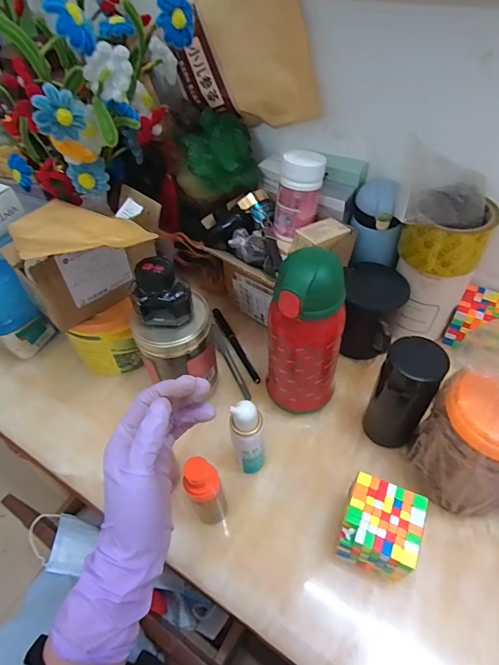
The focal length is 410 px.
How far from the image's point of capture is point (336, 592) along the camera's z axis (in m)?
0.374

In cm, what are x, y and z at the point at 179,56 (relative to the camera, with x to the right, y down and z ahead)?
(-8.3, -32.4, 48.8)

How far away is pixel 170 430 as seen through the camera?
348 mm

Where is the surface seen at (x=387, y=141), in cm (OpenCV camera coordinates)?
(16.7, -23.2, 51.1)

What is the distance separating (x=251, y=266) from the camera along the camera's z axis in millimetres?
504

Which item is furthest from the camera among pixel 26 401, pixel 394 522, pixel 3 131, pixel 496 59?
pixel 26 401

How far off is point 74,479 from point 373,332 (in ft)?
1.305

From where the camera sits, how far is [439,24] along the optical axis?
438 millimetres

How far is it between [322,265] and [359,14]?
29.0cm

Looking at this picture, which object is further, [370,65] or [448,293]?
[448,293]

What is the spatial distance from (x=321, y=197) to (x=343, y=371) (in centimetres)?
22.2

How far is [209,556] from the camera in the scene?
40.1cm

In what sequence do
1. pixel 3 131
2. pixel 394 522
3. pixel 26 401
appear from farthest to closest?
pixel 26 401 > pixel 3 131 > pixel 394 522

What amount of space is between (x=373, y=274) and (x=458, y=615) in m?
0.352

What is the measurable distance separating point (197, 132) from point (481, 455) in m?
0.471

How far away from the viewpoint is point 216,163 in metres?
0.509

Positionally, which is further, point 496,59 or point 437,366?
point 496,59

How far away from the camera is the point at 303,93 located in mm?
502

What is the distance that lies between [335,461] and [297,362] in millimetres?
127

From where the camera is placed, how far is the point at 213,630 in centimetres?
53.7

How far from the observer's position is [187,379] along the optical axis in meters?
0.296

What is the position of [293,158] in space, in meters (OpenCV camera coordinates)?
(0.048, -0.191, 0.459)
